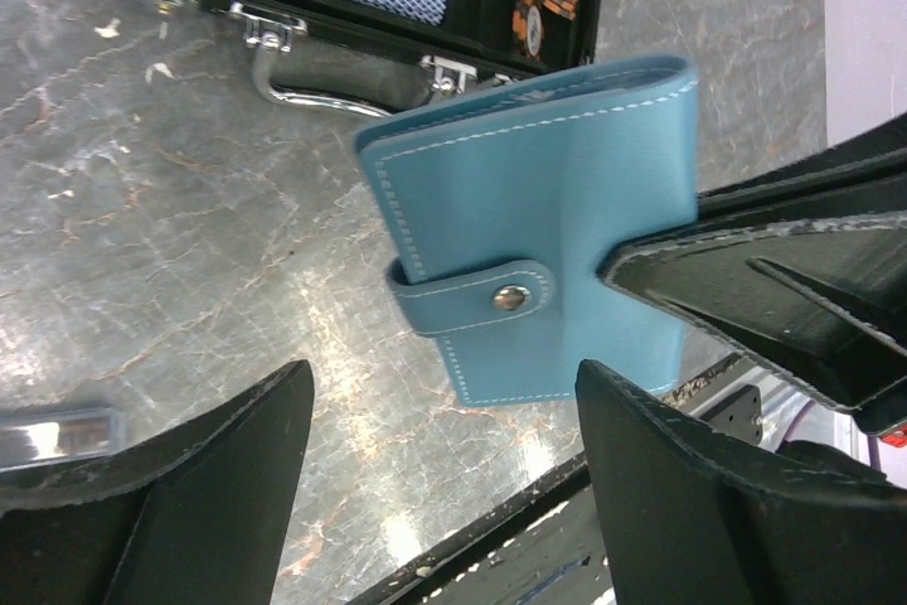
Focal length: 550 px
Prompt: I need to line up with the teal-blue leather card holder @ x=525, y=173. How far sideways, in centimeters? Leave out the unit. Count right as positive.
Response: +2.0

